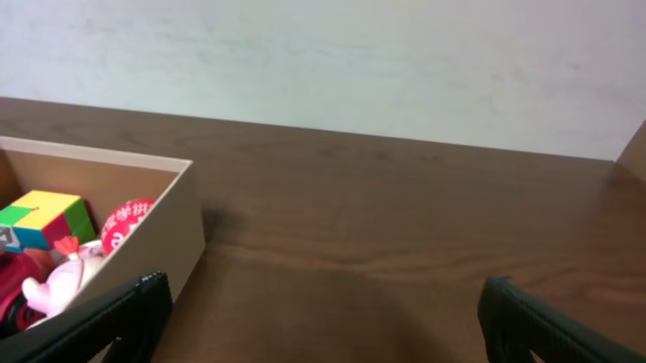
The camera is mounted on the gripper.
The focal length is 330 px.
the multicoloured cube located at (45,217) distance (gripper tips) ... 30 centimetres
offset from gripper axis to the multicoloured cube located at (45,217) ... 24 centimetres left, 8 centimetres down
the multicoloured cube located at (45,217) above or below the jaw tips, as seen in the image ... above
